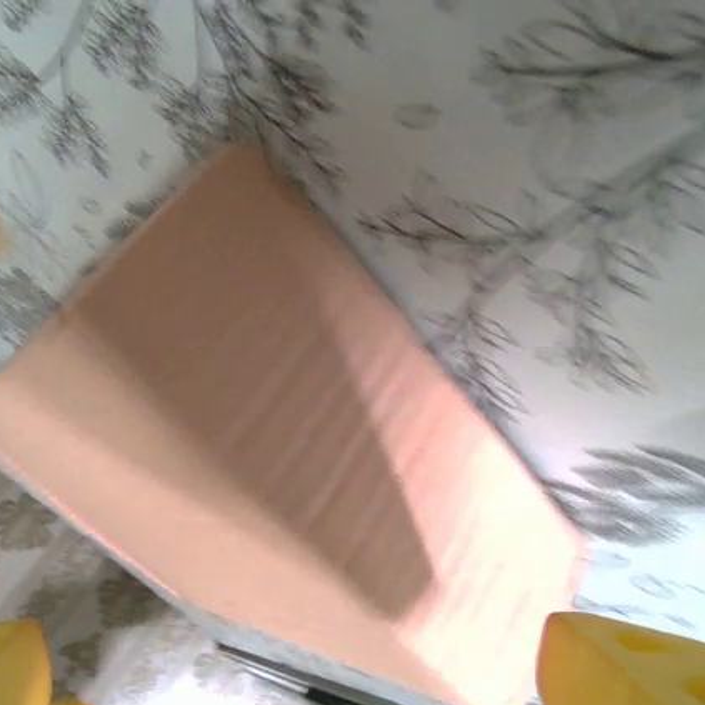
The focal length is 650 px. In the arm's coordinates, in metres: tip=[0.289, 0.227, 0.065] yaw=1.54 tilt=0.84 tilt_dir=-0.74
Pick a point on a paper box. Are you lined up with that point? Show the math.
Paper box: pixel (282, 450)
Where the gripper would land, going straight down: (369, 536)
Offset right in the picture ~ -0.016 m
Offset up in the picture ~ 0.013 m
Picture right, in the arm's axes = (cos(yaw), sin(yaw)) = (cos(1.54), sin(1.54)) = (0.031, 1.000)
Picture up, in the arm's axes = (-sin(yaw), cos(yaw)) = (-1.000, 0.031)
Move = offset right * picture right + offset up * picture up = -0.016 * (0.031, 1.000) + 0.013 * (-1.000, 0.031) = (-0.013, -0.016) m
New position = tip + move = (0.289, 0.227) + (-0.013, -0.016) = (0.276, 0.211) m
Length of the move = sqrt((-0.013)**2 + (-0.016)**2) = 0.021 m
Lined up (within 0.02 m)? 0.021 >= 0.02, so no
